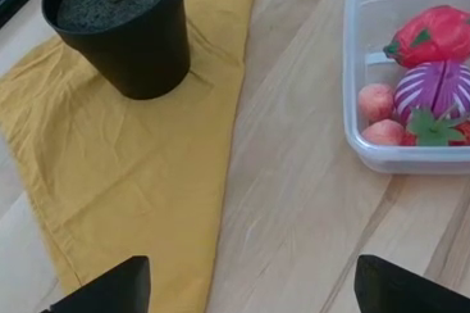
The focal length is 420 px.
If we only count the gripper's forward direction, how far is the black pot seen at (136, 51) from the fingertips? ~25.7 cm
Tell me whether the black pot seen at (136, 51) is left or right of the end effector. Left
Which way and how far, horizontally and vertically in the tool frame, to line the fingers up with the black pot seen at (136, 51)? 7.7 cm left / 5.8 cm up
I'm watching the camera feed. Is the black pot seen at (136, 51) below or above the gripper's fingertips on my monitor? Above
